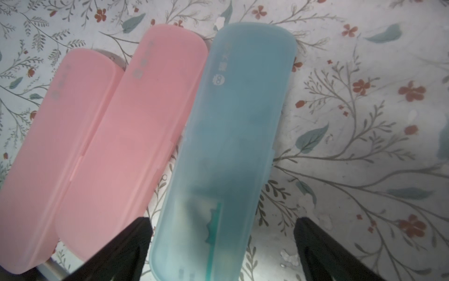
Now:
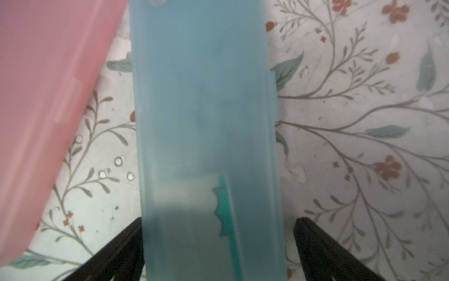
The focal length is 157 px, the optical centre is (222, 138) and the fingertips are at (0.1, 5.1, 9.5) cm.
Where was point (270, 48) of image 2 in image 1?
[301, 120]
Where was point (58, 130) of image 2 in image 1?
[156, 173]
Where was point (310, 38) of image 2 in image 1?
[334, 113]
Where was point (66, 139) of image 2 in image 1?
[157, 178]
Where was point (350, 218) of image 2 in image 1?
[375, 267]
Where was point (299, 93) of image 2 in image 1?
[325, 155]
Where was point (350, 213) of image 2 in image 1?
[374, 262]
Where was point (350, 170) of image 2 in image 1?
[373, 223]
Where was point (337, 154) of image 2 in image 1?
[360, 208]
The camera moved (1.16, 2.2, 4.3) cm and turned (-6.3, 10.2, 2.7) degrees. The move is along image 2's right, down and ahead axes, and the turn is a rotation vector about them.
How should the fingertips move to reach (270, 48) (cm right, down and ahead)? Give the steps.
Same point in image 1: (301, 120)
Lens distortion: small, but non-square pixels can throw off triangulation
Depth: about 10.5 cm
Right of the camera: about 3.2 cm
Down from the camera: about -5.6 cm
Offset = (right, down, depth) - fingertips = (3.2, -5.6, 10.5) - (0.1, 5.1, 9.5) = (3.1, -10.7, 1.0) cm
Between the fingers? no
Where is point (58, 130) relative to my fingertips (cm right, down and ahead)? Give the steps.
Same point in image 1: (156, 173)
Lens distortion: small
Without the rotation = (156, 173) rotated by (6.3, -10.2, -2.7) degrees = (123, 162)
Parallax in x = 123 - 58 = 65 px
Pixels from centre = 123 - 222 = -99 px
Depth = (focal length * move right - pixels from centre * move ahead) / parallax = (157 * 1.16 - (-99) * 4.3) / 65 = (182.12 - (-425.7)) / 65 = 607.82 / 65 = 9.4 cm
Right of the camera = (x - centre x) * depth / focal length = (58 - 222) * 9.4 / 157 = -9.8 cm
Down from the camera = (y - centre y) * depth / focal length = (130 - 138) * 9.4 / 157 = -0.5 cm
Offset = (right, down, depth) - fingertips = (-9.8, -0.5, 9.4) - (0.1, 5.1, 9.5) = (-9.9, -5.6, -0.1) cm
Between the fingers? no
